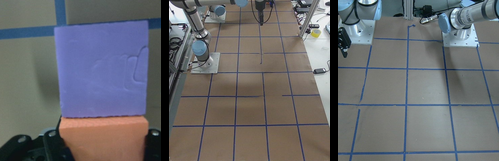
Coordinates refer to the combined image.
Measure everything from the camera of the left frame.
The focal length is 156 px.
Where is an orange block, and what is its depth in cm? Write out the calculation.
Position in the image: (102, 139)
Edge pixels: (62, 138), (145, 138)
Apparent span = 145 - 62 = 83 px
Actual span ≈ 5.9 cm
Depth = focal length · actual span / apparent span = 156 · 5.9 / 83 = 11.1 cm
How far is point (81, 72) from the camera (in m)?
0.109
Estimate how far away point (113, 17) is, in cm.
16.1
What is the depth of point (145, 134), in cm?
11.1
